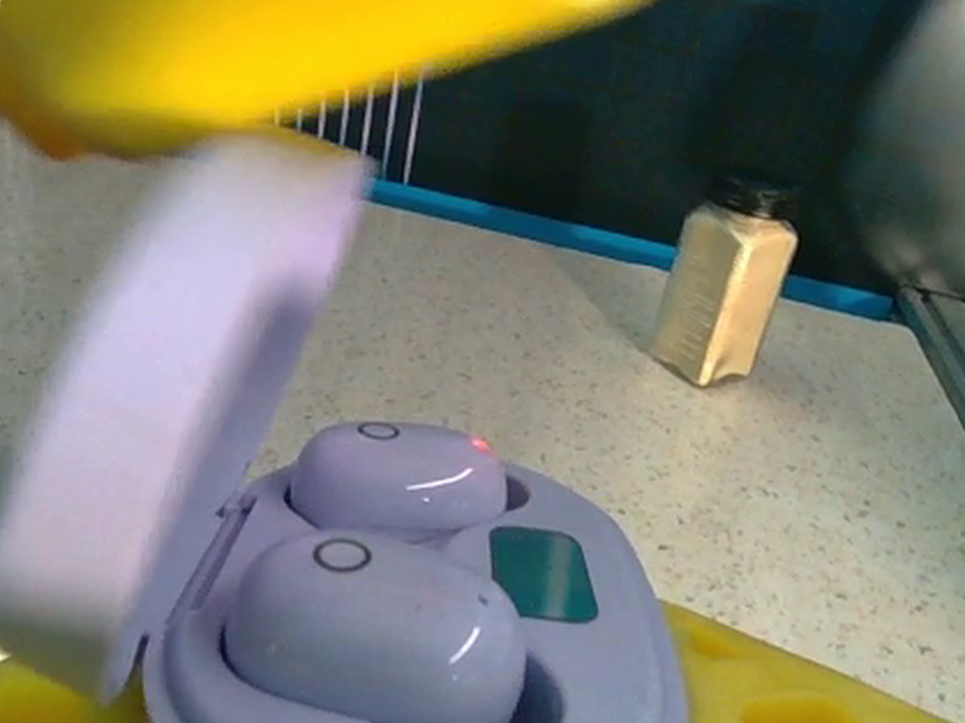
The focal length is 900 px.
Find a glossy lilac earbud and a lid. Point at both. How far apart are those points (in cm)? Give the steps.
Glossy lilac earbud: pixel (370, 629), depth ≈ 5.8 cm
Lid: pixel (756, 192), depth ≈ 42.0 cm
Difference across the image ≈ 18.7 cm
Depth difference = 42.0 - 5.8 = 36.2 cm
Distance = √(difference across the image² + depth difference²) = √(18.7² + 36.2²) = 40.7 cm
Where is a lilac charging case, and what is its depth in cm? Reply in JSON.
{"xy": [135, 525], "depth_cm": 4.7}
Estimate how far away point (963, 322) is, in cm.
58.3
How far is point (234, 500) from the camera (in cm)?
8.9
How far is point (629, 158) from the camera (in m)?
0.646
